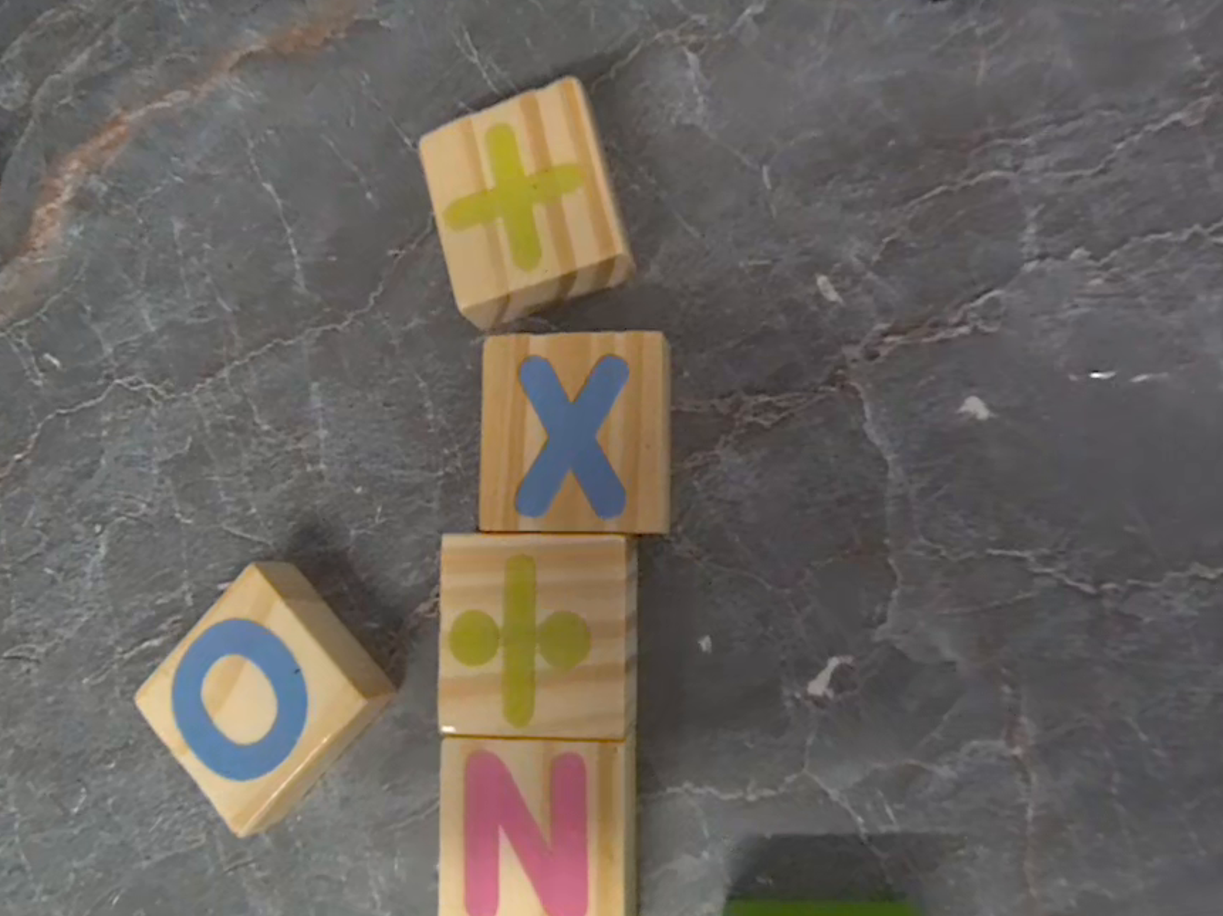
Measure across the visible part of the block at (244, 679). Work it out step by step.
Actual size ≈ 3.1 cm
Edge pixels: (194, 629), (328, 763)
Apparent size = √((328 − 194)² + (763 − 629)²) = 190 px
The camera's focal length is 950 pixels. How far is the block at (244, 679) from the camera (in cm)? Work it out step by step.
Distance from the camera = focal length × actual size / apparent size = 950 × 3.1 / 190 = 15.5 cm
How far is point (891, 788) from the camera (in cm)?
15.2
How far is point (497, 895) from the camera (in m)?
0.15
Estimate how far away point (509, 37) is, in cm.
17.7
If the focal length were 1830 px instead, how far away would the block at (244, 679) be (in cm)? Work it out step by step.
Distance from the camera = focal length × actual size / apparent size = 1830 × 3.1 / 190 = 29.9 cm
